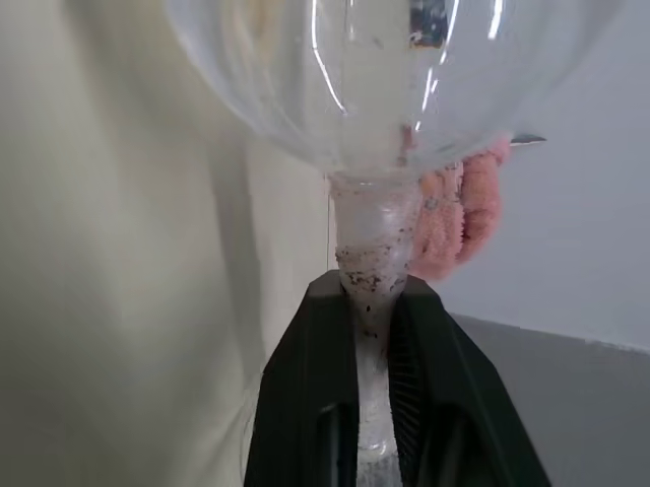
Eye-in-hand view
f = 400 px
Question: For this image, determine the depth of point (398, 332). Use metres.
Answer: 0.075 metres

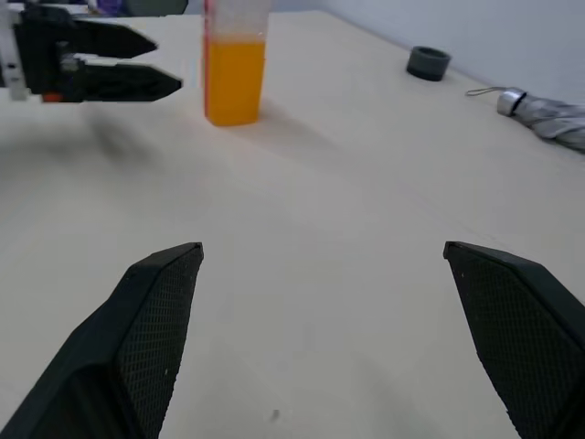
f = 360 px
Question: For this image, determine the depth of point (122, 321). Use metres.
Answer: 0.062 metres

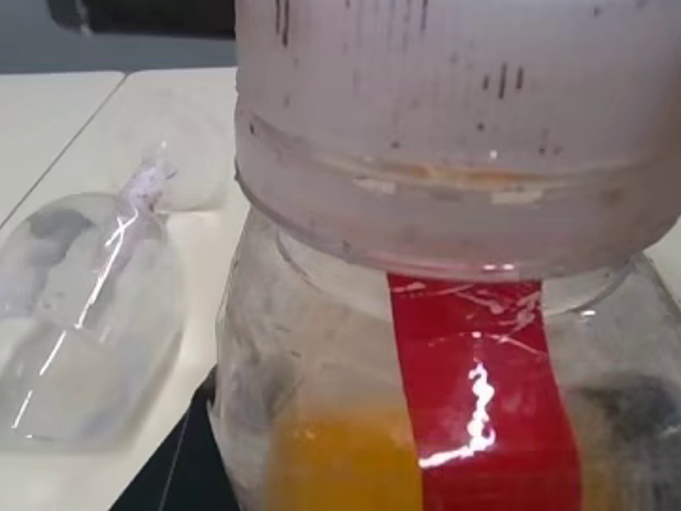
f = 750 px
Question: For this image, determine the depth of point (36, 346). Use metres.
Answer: 0.297 metres

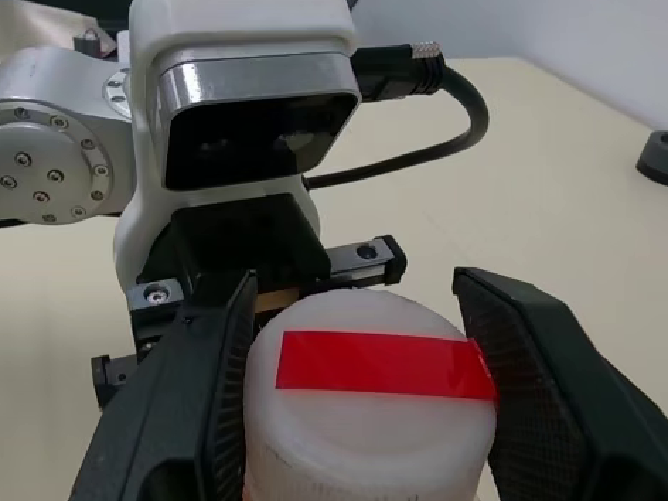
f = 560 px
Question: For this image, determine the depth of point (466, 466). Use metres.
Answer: 0.077 metres

